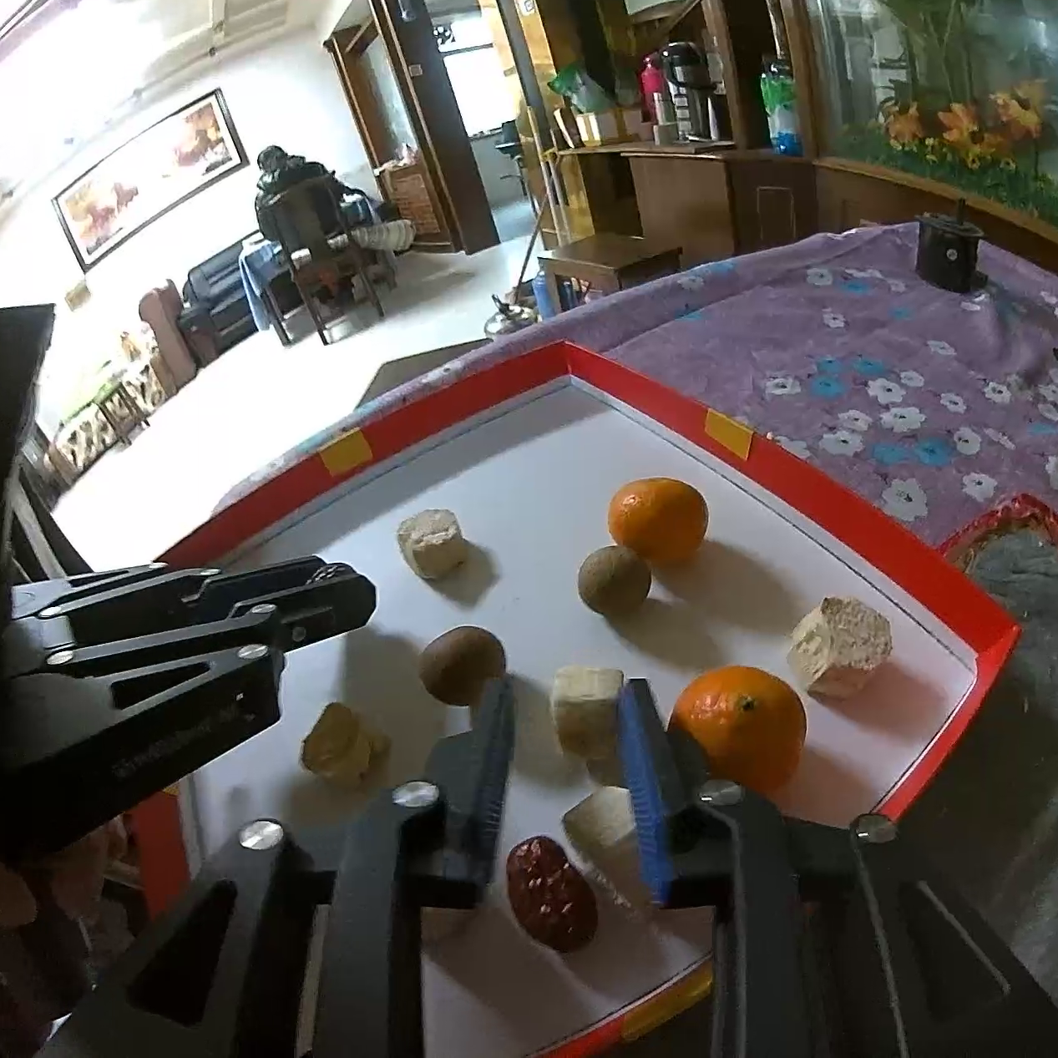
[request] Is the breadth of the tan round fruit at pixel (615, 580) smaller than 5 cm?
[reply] yes
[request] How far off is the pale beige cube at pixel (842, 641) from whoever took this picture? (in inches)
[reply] It's 5.0 in away.
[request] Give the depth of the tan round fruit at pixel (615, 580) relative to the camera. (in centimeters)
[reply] Close to 15.4 cm.
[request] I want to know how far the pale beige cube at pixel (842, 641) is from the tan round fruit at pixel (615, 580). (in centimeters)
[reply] Estimated: 7.0 cm.
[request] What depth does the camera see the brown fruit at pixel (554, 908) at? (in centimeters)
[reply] About 9.8 cm from the camera.
